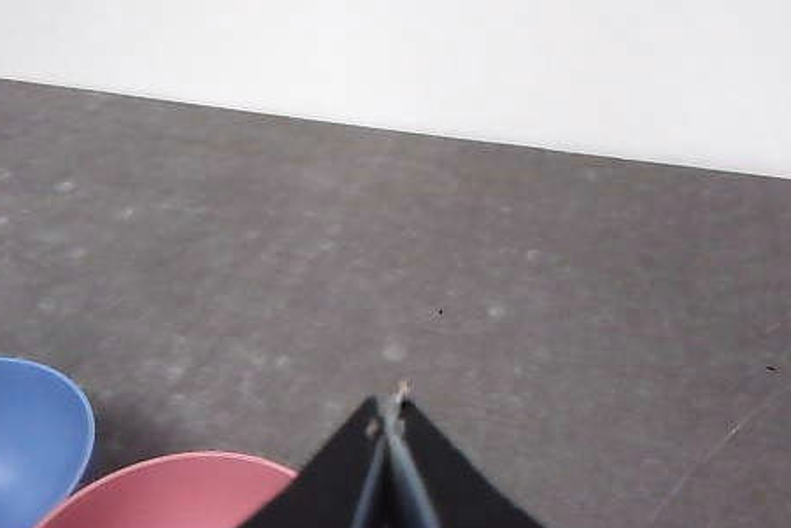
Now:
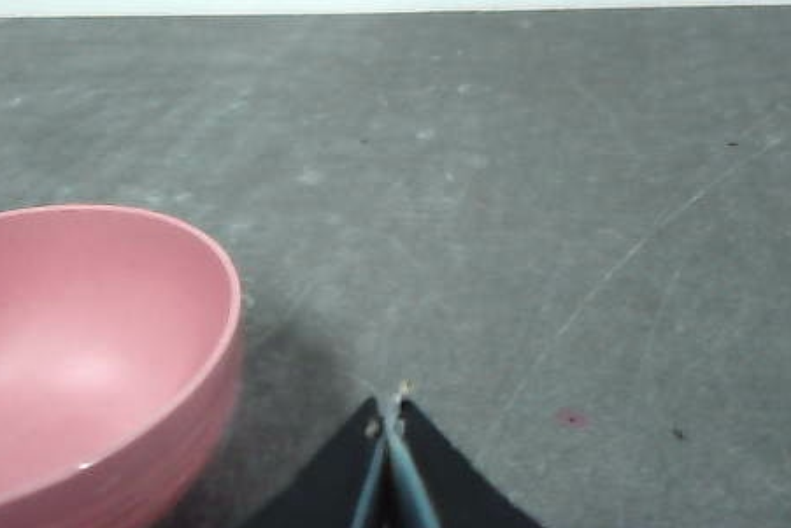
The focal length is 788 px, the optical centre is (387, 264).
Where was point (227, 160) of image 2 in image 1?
[320, 319]
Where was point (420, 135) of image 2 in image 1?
[491, 312]
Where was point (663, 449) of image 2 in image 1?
out of view
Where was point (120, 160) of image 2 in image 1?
[225, 305]
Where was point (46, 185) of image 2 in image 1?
[163, 328]
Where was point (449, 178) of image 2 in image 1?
[517, 371]
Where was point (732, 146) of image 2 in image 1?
[770, 371]
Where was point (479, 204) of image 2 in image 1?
[543, 409]
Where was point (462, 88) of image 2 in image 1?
[530, 255]
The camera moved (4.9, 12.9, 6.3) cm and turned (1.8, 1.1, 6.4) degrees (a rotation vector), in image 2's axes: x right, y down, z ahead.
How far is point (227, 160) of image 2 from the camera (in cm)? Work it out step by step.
Match in image 1: (320, 319)
Lens distortion: small
Without the rotation = (320, 319) rotated by (-1.8, -1.1, -6.4) degrees = (313, 352)
Shift in y = 352 − 160 = 192 px
Pixels from centre = 352 − 264 = 88 px
Depth = (focal length × move down − pixels from centre × move ahead) / shift = (788 × 12.9 − 88 × 6.3) / 192 = (10165.2 − 554.4) / 192 = 9610.8 / 192 = 50.1 cm
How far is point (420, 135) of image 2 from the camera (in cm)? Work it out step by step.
Match in image 1: (491, 312)
Lens distortion: small
Without the rotation = (491, 312) rotated by (-1.8, -1.1, -6.4) degrees = (482, 326)
Shift in y = 326 − 135 = 191 px
Pixels from centre = 326 − 264 = 62 px
Depth = (focal length × move down − pixels from centre × move ahead) / shift = (788 × 12.9 − 62 × 6.3) / 191 = (10165.2 − 390.6) / 191 = 9774.6 / 191 = 51.2 cm
